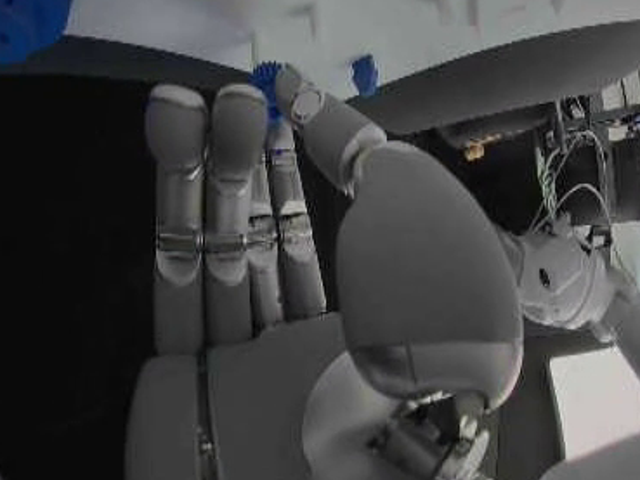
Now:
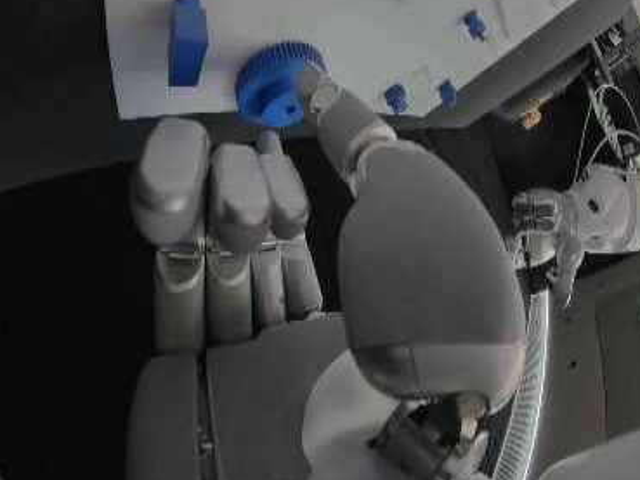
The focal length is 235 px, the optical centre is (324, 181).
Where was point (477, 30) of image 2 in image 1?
out of view
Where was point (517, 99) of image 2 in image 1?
[467, 127]
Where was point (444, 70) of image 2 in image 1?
[358, 33]
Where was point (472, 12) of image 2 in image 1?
out of view
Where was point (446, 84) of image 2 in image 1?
[362, 60]
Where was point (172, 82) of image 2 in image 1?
moved
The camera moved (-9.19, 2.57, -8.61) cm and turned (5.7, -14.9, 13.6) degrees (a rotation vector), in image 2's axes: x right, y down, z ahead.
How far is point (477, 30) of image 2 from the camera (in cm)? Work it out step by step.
In image 1: out of view, so can't triangulate
Estimated depth ≈ 14.8 cm
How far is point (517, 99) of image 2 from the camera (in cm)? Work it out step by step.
In image 1: (467, 127)
Lens distortion: too large to triangulate
Estimated depth ≈ 98.1 cm
